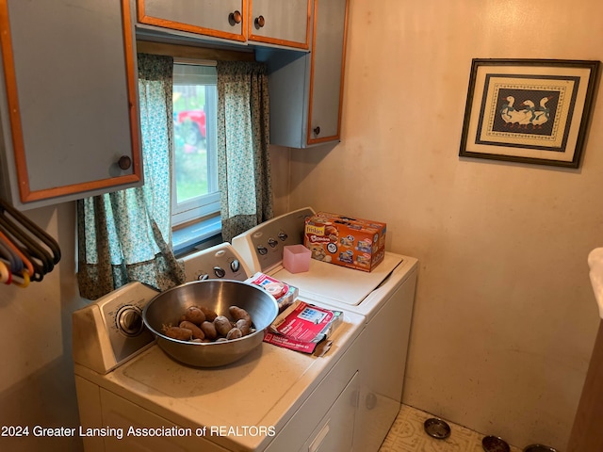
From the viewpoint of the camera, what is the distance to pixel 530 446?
6.97 ft

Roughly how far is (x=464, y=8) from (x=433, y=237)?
96cm

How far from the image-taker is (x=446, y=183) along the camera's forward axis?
6.63 feet

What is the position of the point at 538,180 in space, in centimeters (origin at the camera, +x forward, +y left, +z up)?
(184, -95, 18)

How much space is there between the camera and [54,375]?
1400mm

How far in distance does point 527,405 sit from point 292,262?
1277 mm

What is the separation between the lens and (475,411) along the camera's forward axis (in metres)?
2.23

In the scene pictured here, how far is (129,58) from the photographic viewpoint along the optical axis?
1.10 m

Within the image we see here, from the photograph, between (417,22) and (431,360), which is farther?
(431,360)

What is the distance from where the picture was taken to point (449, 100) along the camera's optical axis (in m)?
1.93

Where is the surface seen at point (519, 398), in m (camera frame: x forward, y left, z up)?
(2.12, -1.00, -0.79)

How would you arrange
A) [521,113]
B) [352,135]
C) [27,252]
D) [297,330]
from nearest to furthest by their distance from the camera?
[27,252] → [297,330] → [521,113] → [352,135]

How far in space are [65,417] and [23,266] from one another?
2.65 feet

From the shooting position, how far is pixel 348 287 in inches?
70.8

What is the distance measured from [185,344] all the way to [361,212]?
50.3 inches

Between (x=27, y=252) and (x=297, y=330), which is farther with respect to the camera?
(x=297, y=330)

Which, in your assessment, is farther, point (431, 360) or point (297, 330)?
point (431, 360)

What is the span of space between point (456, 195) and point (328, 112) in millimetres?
669

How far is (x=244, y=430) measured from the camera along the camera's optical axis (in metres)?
1.07

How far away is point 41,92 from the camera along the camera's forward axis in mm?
942

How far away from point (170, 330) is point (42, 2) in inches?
32.8

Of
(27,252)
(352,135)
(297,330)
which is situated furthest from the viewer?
(352,135)

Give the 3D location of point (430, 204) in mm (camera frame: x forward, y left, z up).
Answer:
(2080, -581, 96)
